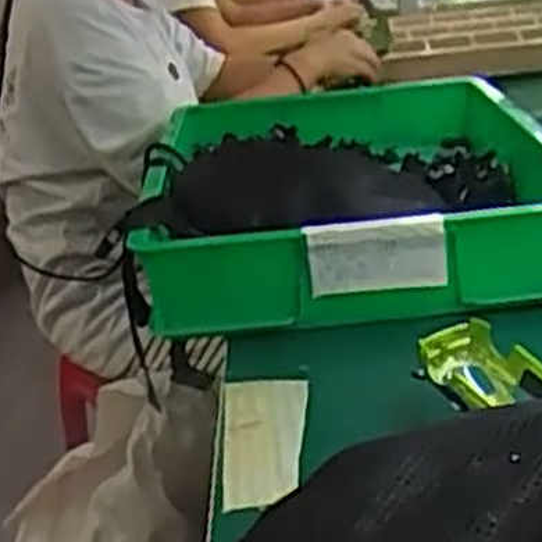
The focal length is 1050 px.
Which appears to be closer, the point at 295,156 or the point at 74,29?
the point at 295,156

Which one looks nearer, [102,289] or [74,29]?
[74,29]

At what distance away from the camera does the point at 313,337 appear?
788 mm

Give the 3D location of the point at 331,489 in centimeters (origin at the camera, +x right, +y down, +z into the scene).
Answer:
(2.5, 9.3, 43.9)

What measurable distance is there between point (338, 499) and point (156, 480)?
0.925m

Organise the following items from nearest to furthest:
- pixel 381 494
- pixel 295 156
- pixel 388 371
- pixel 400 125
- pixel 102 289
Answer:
1. pixel 381 494
2. pixel 388 371
3. pixel 295 156
4. pixel 400 125
5. pixel 102 289

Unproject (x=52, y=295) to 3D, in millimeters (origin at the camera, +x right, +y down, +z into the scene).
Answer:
(-294, 35, 1460)

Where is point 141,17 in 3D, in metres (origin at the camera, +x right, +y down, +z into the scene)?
(-0.165, -0.325, 1.414)

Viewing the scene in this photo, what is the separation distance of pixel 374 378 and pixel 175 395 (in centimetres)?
57.6

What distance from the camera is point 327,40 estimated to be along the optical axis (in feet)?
4.367

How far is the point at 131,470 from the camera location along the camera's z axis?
1.319m

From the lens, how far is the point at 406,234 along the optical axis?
2.473 ft

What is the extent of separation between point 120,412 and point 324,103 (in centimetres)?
48.9

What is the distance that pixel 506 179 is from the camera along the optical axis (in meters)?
1.049

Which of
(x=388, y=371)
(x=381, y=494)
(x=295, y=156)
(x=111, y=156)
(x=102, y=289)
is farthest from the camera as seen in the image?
(x=102, y=289)

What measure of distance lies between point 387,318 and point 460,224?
0.091 metres

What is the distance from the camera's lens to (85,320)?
146.4cm

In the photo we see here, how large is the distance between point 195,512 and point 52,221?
43.3 centimetres

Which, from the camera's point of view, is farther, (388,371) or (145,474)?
(145,474)

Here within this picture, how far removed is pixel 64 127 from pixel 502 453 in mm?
1000

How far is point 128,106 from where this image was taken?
1236 mm

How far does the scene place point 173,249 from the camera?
781mm

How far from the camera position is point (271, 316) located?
0.792m
